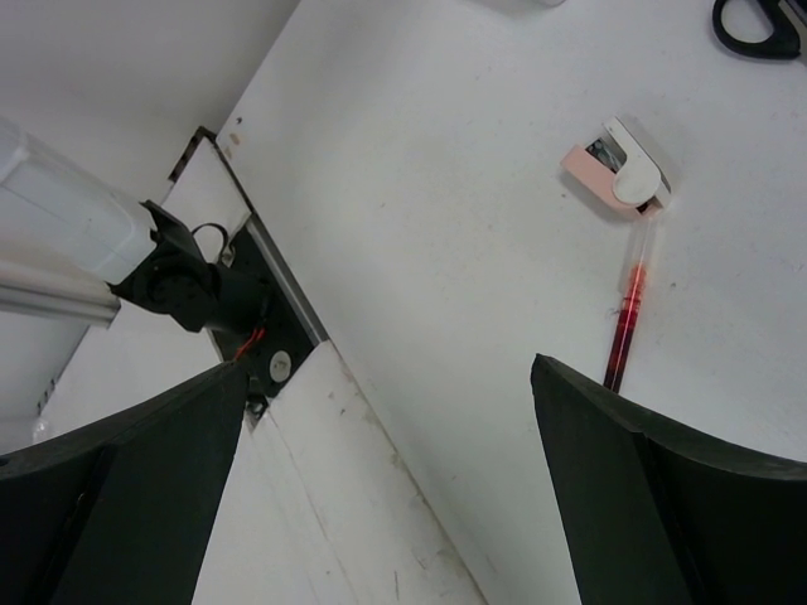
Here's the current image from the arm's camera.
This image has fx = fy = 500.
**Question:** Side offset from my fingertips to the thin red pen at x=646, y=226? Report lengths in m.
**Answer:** right by 0.150 meters

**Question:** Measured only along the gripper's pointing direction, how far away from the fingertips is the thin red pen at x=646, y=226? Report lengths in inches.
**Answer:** 5.7 inches

